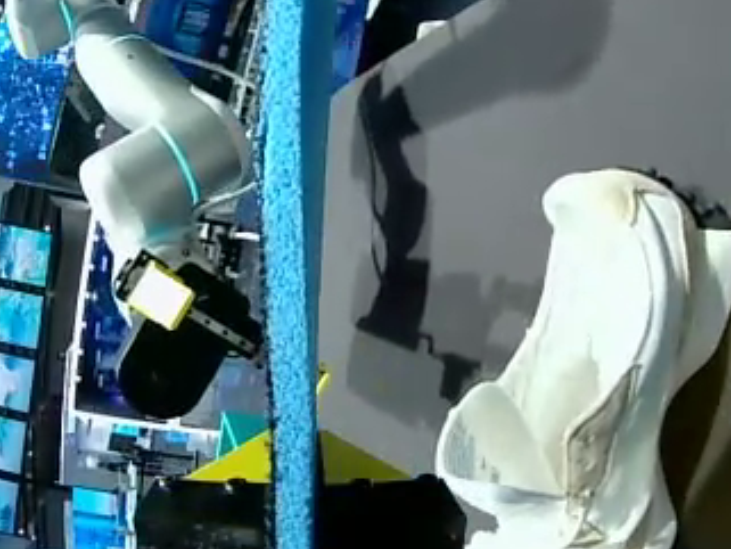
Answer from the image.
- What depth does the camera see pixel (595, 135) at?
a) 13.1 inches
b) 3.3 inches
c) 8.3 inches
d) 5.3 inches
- a
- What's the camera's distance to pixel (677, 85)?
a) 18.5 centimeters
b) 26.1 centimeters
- b
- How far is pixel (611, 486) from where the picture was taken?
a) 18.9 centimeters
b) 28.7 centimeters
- a
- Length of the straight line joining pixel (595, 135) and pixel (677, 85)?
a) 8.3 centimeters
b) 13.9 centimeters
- a
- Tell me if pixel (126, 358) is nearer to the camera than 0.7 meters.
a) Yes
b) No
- a
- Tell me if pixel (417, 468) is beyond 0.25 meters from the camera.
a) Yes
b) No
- a
